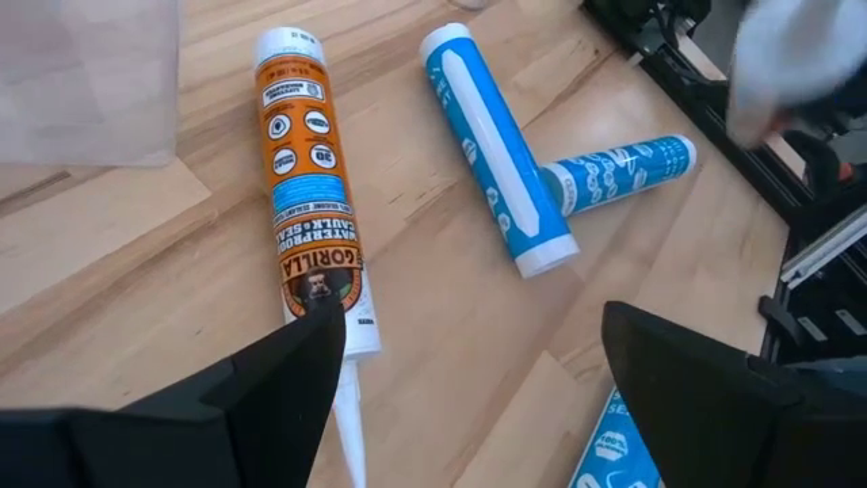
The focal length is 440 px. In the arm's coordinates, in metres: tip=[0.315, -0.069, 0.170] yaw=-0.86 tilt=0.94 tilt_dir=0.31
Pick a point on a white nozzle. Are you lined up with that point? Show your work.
White nozzle: at (347, 399)
Going straight down, the gripper lands at: (308, 412)
Offset right in the picture ≈ 0.012 m
Offset up in the picture ≈ 0.004 m
Picture right, in the arm's axes = (cos(yaw), sin(yaw)) = (cos(-0.86), sin(-0.86)) = (0.652, -0.758)
Picture up, in the arm's axes = (-sin(yaw), cos(yaw)) = (0.758, 0.652)
Move = offset right × picture right + offset up × picture up = 0.012 × (0.652, -0.758) + 0.004 × (0.758, 0.652) = (0.011, -0.006) m
Goal = tip + move = (0.315, -0.069) + (0.011, -0.006) = (0.326, -0.075) m
Length of the move = √(0.011² + (-0.006)²) = 0.013 m
Lined up (within 0.02 m)? 0.013 < 0.02, so yes
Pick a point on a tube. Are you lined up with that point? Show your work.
Tube: at (323, 270)
Going straight down, the gripper lands at: (308, 412)
Offset right in the picture ≈ -0.013 m (as if seen from straight overhead; perspective puts the point's pixel right of the landing spot)
Offset up in the picture ≈ 0.065 m
Picture right, in the arm's axes = (cos(yaw), sin(yaw)) = (cos(-0.86), sin(-0.86)) = (0.652, -0.758)
Picture up, in the arm's axes = (-sin(yaw), cos(yaw)) = (0.758, 0.652)
Move = offset right × picture right + offset up × picture up = -0.013 × (0.652, -0.758) + 0.065 × (0.758, 0.652) = (0.041, 0.052) m
Goal = tip + move = (0.315, -0.069) + (0.041, 0.052) = (0.356, -0.017) m
Length of the move = √(0.041² + 0.052²) = 0.066 m
Lined up (within 0.02 m)? 0.066 ≥ 0.02, so no
